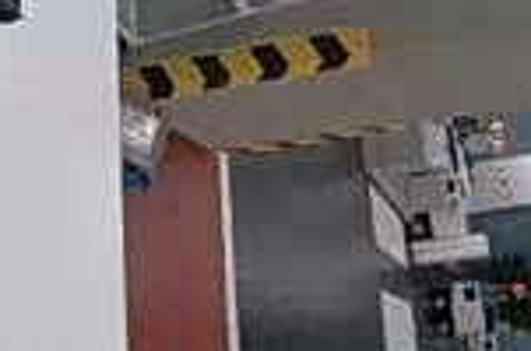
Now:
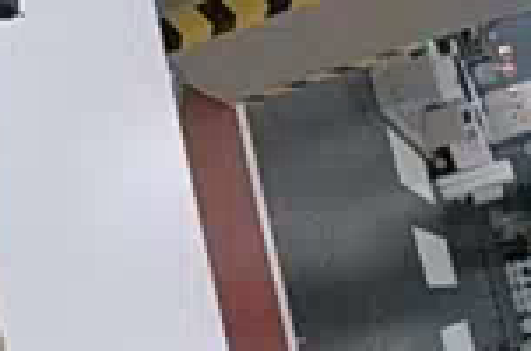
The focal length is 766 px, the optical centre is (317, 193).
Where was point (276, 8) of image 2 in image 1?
[270, 74]
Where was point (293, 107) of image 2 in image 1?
[279, 158]
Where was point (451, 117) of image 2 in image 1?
[435, 185]
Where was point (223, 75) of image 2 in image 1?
[210, 126]
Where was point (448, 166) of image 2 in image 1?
[425, 232]
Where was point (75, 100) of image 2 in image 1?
[9, 255]
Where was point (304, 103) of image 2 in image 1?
[290, 155]
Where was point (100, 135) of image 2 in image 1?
[29, 288]
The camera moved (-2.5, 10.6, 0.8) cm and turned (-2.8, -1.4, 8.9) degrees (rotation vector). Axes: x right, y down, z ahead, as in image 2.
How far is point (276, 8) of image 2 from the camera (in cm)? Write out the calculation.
In image 1: (270, 74)
Lens distortion: small
Corrected for the turn = (270, 74) rotated by (2.8, 1.4, -8.9) degrees = (267, 43)
Shift in y = 43 - 8 = 35 px
Pixels from centre = 43 - 193 = -150 px
Depth = (focal length * move down - pixels from centre * move ahead) / shift = (766 * 10.6 - (-150) * 0.8) / 35 = (8119.6 - (-120)) / 35 = 8239.6 / 35 = 235.4 cm
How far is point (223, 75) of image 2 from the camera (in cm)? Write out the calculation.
In image 1: (210, 126)
Lens distortion: small
Corrected for the turn = (210, 126) rotated by (2.8, 1.4, -8.9) degrees = (216, 105)
Shift in y = 105 - 75 = 30 px
Pixels from centre = 105 - 193 = -88 px
Depth = (focal length * move down - pixels from centre * move ahead) / shift = (766 * 10.6 - (-88) * 0.8) / 30 = (8119.6 - (-70.4)) / 30 = 8190 / 30 = 273.0 cm
